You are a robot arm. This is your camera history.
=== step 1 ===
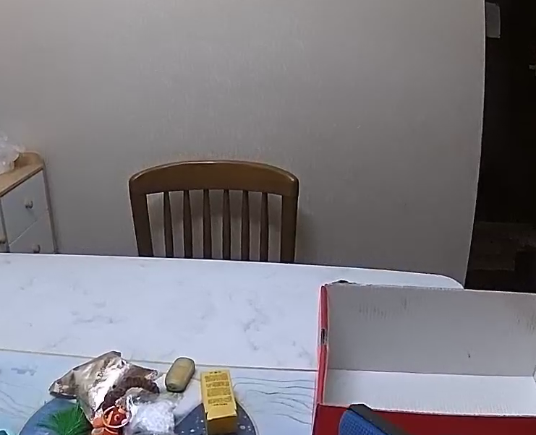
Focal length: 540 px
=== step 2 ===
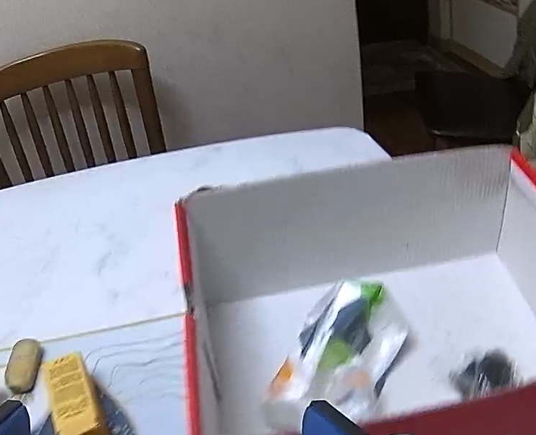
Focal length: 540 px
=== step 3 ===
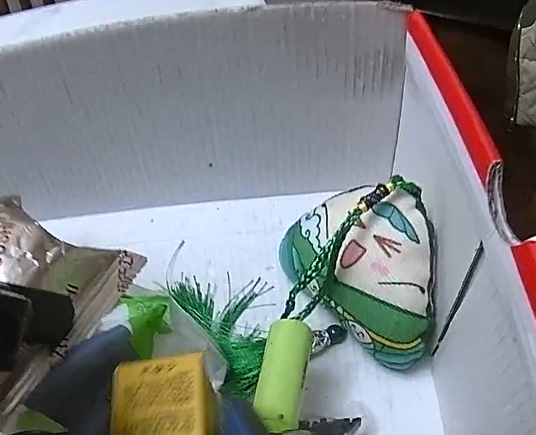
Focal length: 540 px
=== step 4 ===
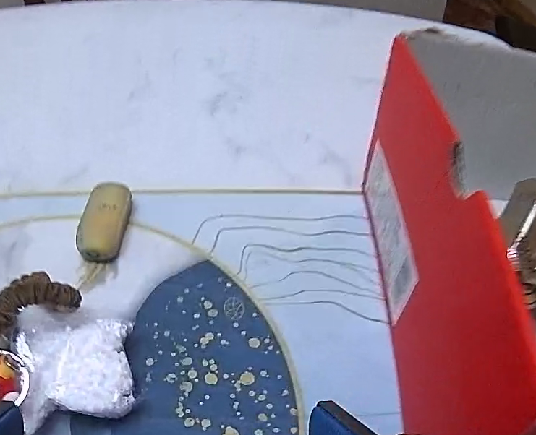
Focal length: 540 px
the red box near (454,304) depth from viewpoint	0.6 ft
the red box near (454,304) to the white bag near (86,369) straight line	0.5 ft
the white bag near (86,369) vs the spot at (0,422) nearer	The spot at (0,422)
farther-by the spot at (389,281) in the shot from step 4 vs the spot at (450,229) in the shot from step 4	0.2 ft
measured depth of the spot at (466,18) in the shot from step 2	8.9 ft
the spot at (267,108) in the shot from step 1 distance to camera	4.8 ft
